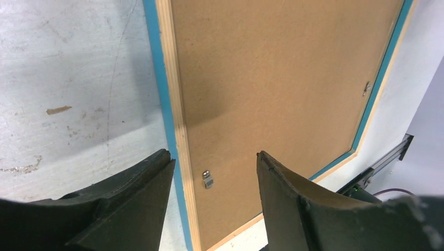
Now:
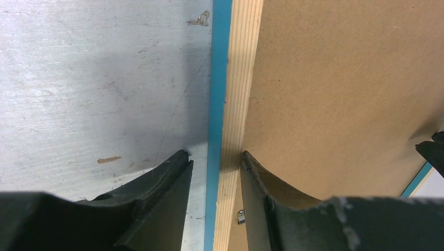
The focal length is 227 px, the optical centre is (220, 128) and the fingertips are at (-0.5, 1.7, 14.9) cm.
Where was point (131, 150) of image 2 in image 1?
[80, 99]
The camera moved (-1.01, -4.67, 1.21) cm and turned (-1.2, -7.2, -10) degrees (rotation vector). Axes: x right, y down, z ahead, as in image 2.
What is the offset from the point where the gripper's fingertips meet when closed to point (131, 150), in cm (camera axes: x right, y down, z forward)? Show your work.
In image 1: (80, 99)
Lens distortion: small
Without the rotation = (80, 99) rotated by (1.2, 7.2, 10) degrees = (123, 76)
Disparity in y = 76 − 150 = -74 px
Pixels from centre = 76 − 128 = -52 px
Depth = (focal length × move down − pixels from centre × move ahead) ÷ disparity = (227 × (-4.67) − (-52) × 1.21) ÷ (-74) = (-1060.09 − (-62.92)) ÷ (-74) = -997.17 ÷ (-74) = 13.5 cm
Right of the camera = (x − centre x) × depth ÷ focal length = (131 − 220) × 13.5 ÷ 227 = -5.3 cm
Down from the camera = (y − centre y) × depth ÷ focal length = (150 − 128) × 13.5 ÷ 227 = 1.3 cm
From the fingertips = (right, down, depth) − fingertips = (-5.3, 1.3, 13.5) − (-0.5, 1.7, 14.9) = (-4.8, -0.4, -1.4) cm
Between the fingers? maybe
